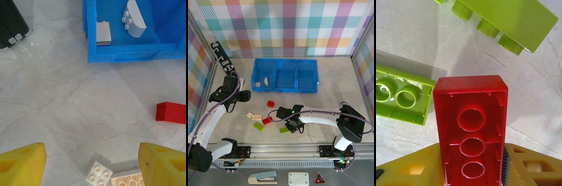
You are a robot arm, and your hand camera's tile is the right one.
Camera-to-point (x=506, y=149) range in centimeters? Format: JSON
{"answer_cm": 7.9}

Looking at this photo, is point (x=440, y=108) or point (x=376, y=19) farther from where the picture was taken? Format: JSON
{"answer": "point (x=376, y=19)"}

How far from the camera would you say point (x=396, y=170) is in centimeters? Format: JSON
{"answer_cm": 6.3}

distance from the red lego at (x=471, y=124) to point (x=506, y=149) in centimeters? Format: JSON
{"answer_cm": 2.2}

How much farther than point (x=450, y=181) is point (x=530, y=64) from the camera in centimeters? Format: JSON
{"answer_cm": 2.4}

Estimate how far from the lens the red lego at (x=471, y=124) is. Give it in centimeters. Format: JSON
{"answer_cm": 7.6}

How much distance separates the camera from point (x=450, y=137) in centimeters? Format: JSON
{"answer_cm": 8.1}

